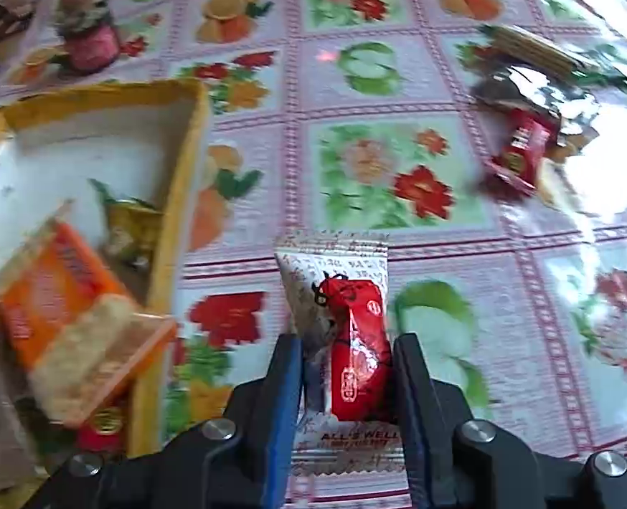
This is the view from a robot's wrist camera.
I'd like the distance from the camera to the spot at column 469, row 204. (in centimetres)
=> I'd say 24cm.
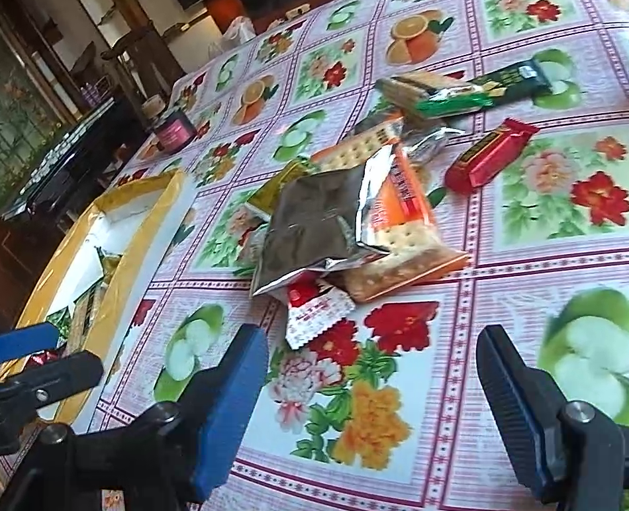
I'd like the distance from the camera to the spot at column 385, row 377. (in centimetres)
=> I'd say 19cm.
